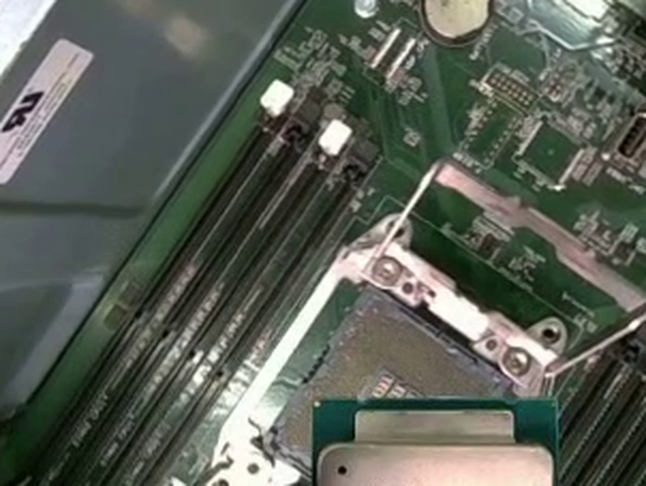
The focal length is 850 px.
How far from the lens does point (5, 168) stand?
161 mm

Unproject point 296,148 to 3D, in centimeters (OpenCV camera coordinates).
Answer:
(-0.8, -2.9, 25.7)

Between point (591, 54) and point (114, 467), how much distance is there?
192 millimetres

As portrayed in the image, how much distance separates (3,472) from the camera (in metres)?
0.270

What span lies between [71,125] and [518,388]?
0.485 ft

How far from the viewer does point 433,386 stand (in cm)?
25.5

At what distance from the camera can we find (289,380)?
0.857 feet

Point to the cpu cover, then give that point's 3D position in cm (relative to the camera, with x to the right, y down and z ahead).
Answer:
[529,223], at (6.3, -0.6, 25.3)

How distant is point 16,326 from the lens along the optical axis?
23.3 centimetres

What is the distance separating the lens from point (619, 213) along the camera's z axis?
0.251 metres

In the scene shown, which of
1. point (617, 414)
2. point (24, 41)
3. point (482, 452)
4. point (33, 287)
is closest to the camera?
point (24, 41)

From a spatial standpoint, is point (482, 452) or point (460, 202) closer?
point (482, 452)

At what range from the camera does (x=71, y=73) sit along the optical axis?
0.158 metres

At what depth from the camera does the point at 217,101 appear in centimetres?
25.5

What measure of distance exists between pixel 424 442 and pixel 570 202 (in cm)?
12.5

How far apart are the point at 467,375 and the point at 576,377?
0.034 meters

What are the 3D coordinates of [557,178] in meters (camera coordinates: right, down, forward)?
(0.071, -0.020, 0.253)
